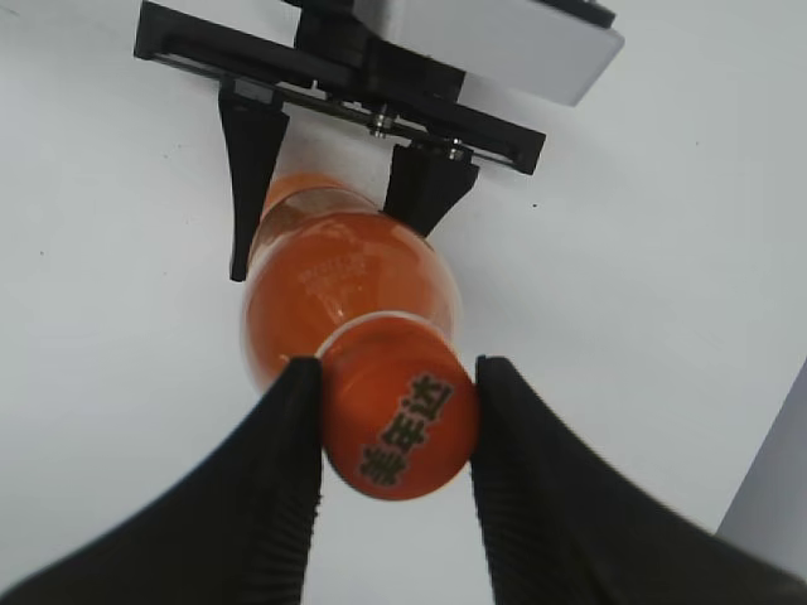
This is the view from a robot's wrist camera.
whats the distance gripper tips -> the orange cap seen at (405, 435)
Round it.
2 cm.

